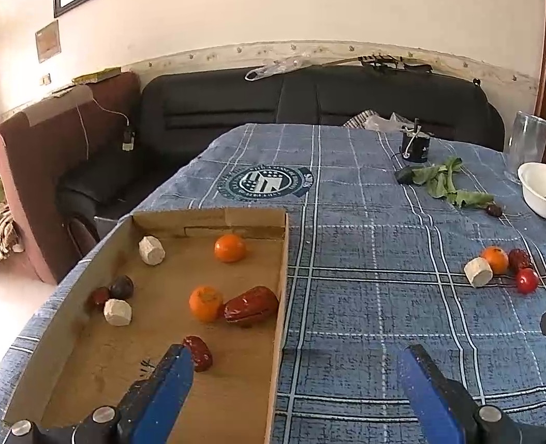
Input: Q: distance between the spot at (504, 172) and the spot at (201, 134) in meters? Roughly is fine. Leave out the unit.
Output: 1.3
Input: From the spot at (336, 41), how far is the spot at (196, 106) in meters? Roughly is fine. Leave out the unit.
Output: 0.8
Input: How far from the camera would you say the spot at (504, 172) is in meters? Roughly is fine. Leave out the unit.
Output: 0.6
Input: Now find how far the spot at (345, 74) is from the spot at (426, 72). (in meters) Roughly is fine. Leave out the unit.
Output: 0.4
